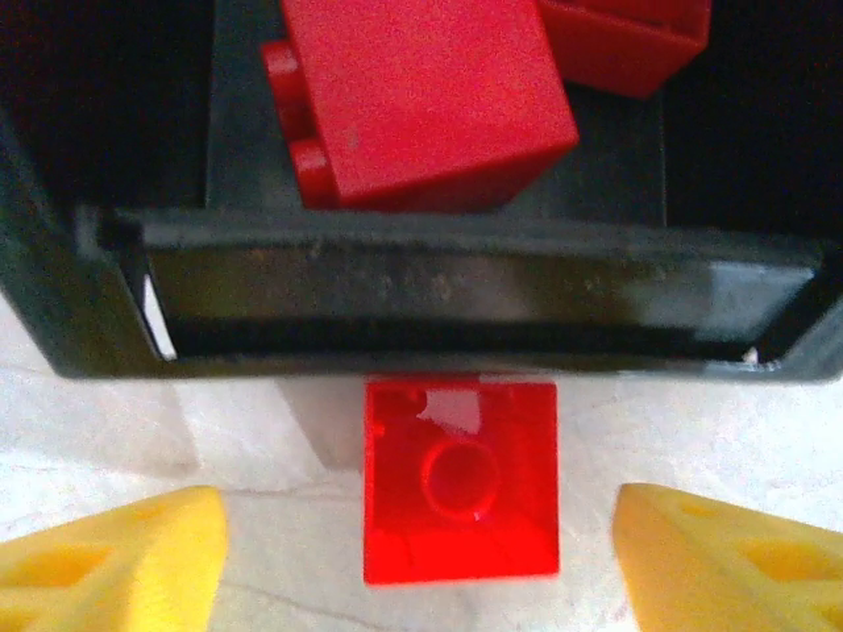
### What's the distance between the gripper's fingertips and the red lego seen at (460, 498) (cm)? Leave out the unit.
1.3

